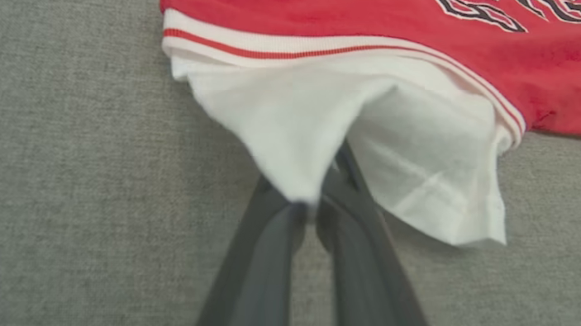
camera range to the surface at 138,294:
4 in
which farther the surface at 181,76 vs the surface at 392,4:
The surface at 392,4
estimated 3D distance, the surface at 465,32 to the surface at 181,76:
6 in
